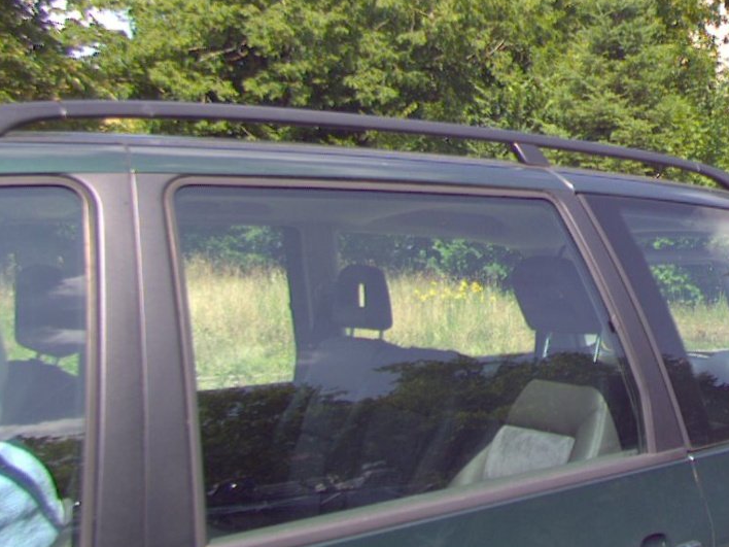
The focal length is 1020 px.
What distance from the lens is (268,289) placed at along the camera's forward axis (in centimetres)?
168

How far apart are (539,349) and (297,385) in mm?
869

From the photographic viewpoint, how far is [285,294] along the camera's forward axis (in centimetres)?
171

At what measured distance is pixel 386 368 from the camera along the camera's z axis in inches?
135

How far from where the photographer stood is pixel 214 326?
192 cm

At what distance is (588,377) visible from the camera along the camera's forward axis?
12.2 ft

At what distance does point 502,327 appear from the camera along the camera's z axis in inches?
83.6

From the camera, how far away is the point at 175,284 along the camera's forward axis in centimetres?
174

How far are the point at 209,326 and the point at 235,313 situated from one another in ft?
0.17

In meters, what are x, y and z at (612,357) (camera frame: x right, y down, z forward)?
(0.88, 0.29, 3.60)

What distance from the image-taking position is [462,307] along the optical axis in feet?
6.12

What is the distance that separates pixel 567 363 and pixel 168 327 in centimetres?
201

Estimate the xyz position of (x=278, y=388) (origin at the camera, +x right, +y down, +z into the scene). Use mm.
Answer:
(-253, 348, 3348)

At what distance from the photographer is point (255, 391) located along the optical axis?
10.8 ft

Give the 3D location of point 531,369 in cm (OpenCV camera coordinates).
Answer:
(58, 32, 353)
